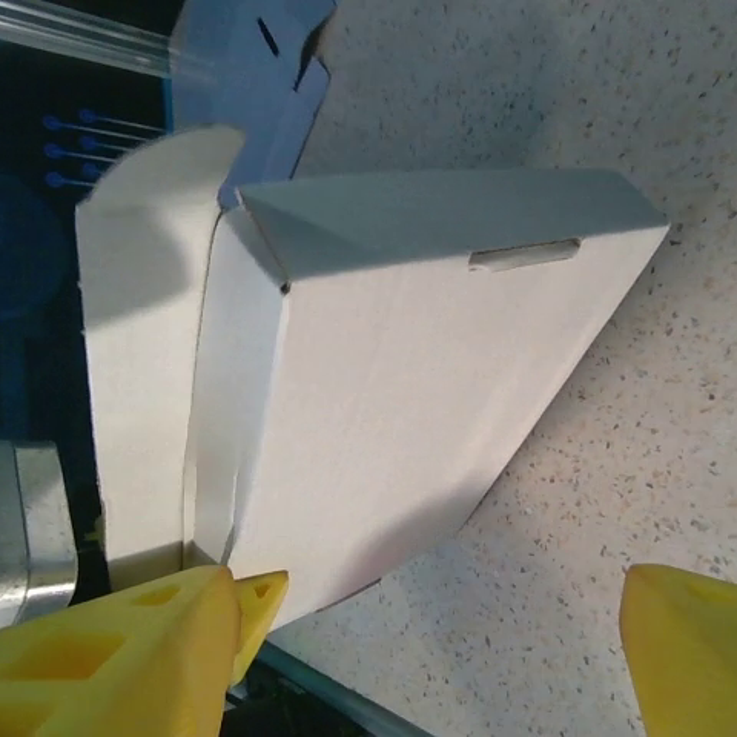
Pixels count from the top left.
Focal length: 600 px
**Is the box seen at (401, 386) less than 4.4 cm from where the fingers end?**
no

